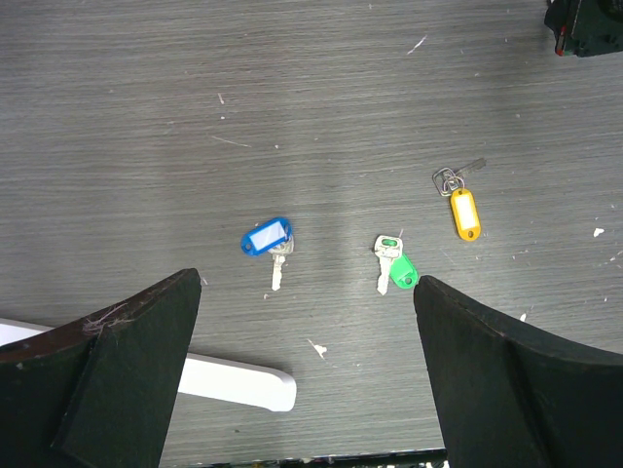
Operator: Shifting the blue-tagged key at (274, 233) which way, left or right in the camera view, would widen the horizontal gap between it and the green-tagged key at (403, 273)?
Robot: left
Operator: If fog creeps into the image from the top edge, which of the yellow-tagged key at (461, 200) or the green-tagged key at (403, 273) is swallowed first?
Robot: the yellow-tagged key
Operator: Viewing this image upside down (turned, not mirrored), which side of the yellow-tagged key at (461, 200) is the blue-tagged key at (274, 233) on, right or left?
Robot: right
